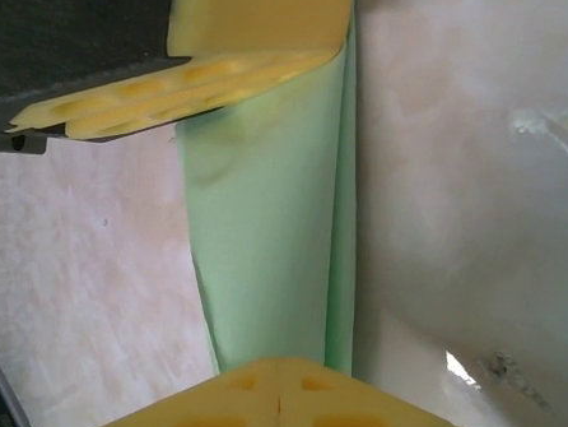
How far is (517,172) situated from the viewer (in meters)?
0.086

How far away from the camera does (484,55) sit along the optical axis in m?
0.088

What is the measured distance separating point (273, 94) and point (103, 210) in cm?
12.9

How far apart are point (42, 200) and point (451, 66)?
0.255 metres

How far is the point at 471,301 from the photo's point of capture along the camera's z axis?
0.311 ft

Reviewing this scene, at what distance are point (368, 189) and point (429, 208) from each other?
0.62 inches

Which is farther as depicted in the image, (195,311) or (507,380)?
(195,311)

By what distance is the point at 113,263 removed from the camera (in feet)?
0.711

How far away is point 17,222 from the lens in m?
0.328

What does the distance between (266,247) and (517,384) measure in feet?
0.206

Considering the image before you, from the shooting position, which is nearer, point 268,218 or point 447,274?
point 447,274

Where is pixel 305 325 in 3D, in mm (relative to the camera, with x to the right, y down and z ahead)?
(5, 27, 120)

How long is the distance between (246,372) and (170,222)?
4.04 inches

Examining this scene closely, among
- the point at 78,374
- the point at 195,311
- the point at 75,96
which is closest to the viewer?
the point at 75,96

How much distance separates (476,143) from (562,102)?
0.016 m

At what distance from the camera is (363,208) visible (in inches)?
4.41

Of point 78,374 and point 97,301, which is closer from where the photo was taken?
point 97,301

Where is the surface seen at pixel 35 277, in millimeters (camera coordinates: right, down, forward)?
(-154, 39, 308)

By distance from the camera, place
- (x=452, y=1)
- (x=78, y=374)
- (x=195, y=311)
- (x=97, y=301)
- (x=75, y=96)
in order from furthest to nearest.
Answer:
1. (x=78, y=374)
2. (x=97, y=301)
3. (x=195, y=311)
4. (x=452, y=1)
5. (x=75, y=96)

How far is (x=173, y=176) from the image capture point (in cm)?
17.3

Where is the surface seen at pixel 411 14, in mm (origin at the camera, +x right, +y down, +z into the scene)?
(26, -40, 99)

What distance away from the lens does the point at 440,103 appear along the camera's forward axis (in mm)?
96

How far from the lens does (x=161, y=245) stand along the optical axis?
184 mm
